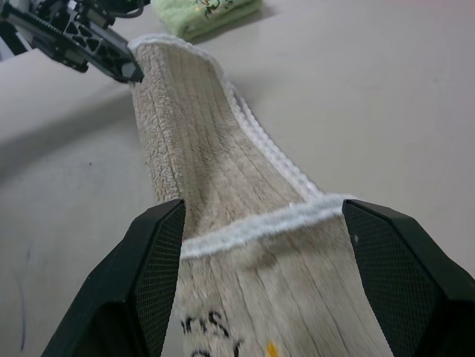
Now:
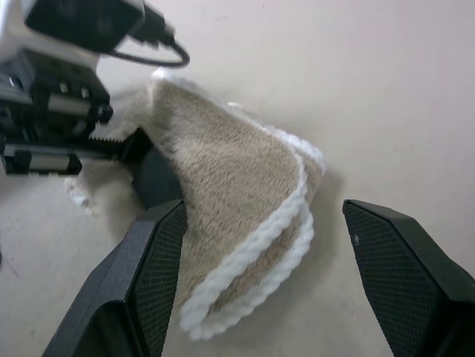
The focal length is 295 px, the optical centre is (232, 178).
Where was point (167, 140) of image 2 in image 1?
moved
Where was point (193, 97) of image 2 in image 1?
moved
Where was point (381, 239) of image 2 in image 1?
on the gripper
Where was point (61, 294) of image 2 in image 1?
out of view
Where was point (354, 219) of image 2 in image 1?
on the gripper
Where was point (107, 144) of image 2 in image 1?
moved
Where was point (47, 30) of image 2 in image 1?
moved
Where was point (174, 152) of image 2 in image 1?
moved
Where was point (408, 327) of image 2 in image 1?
on the gripper
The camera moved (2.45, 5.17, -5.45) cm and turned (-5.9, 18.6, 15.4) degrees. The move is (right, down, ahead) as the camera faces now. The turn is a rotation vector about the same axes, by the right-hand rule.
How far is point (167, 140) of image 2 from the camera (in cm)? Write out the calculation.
Same point in image 1: it moved, so can't triangulate
Estimated depth ≈ 19.3 cm
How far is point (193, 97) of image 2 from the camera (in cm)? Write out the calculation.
Same point in image 1: it moved, so can't triangulate
Estimated depth ≈ 19.6 cm
